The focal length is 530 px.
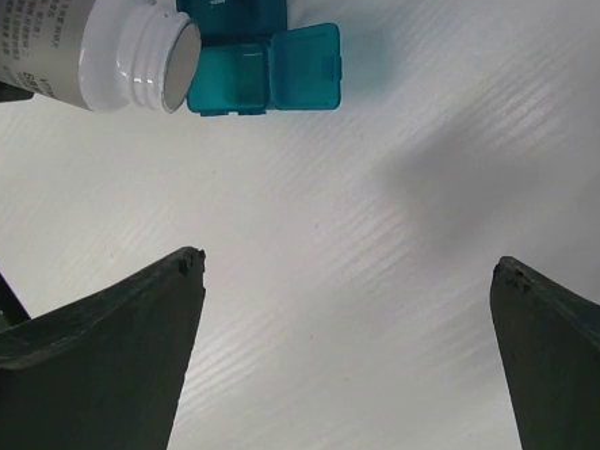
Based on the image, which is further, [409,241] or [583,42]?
[409,241]

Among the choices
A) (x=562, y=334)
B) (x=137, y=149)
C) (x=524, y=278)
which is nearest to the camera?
(x=562, y=334)

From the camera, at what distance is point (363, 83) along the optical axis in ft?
0.679

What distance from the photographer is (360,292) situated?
0.746 feet

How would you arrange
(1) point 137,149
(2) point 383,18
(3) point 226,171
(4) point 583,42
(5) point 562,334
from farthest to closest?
(1) point 137,149
(3) point 226,171
(2) point 383,18
(4) point 583,42
(5) point 562,334

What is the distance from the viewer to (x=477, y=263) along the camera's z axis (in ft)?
0.658

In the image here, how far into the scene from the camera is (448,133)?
0.640 ft

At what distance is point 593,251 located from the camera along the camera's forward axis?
0.179 m

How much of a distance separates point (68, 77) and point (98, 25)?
20 millimetres

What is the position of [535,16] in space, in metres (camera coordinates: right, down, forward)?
(0.081, -0.072, 0.172)

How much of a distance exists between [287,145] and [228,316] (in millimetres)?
91

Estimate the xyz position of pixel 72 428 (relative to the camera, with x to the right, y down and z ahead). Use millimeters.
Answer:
(-35, 32, 88)

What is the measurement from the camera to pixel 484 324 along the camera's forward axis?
0.671ft

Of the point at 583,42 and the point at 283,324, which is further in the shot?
the point at 283,324

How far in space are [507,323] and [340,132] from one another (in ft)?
0.370

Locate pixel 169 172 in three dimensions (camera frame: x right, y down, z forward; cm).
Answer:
(-6.2, -2.5, 26.3)

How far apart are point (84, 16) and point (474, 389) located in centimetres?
19.5

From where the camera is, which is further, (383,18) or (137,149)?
(137,149)

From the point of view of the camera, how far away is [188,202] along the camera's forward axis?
0.261 m

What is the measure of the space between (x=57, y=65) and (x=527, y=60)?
0.157 metres

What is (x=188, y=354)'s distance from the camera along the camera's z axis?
14.5cm

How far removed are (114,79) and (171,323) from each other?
0.090 meters

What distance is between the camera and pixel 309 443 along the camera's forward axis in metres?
0.258
